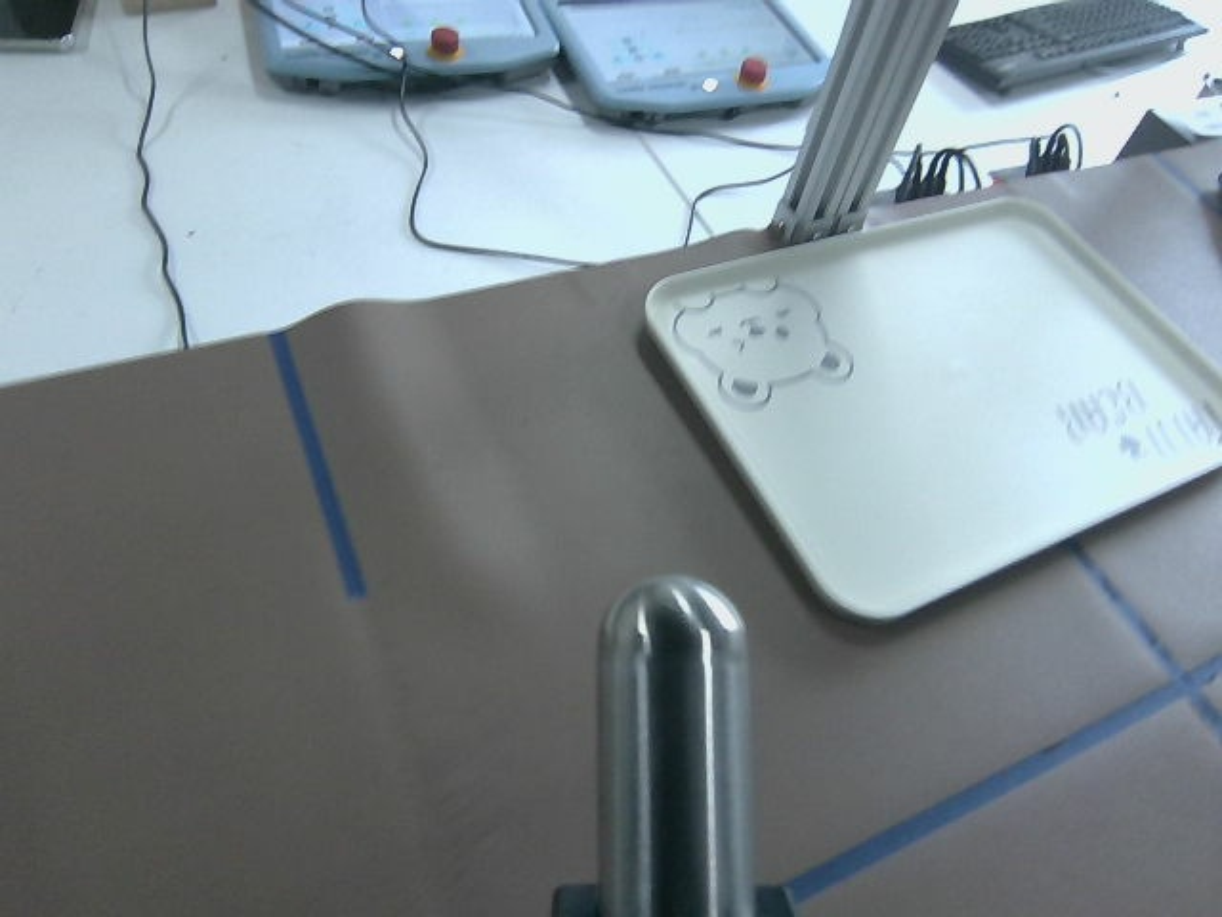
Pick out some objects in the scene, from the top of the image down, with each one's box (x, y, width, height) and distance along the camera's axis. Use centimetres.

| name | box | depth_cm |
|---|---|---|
| black keyboard | [939, 0, 268, 92] | 110.1 |
| aluminum profile post | [773, 0, 184, 243] | 56.1 |
| white plastic tray | [645, 201, 577, 420] | 58.3 |

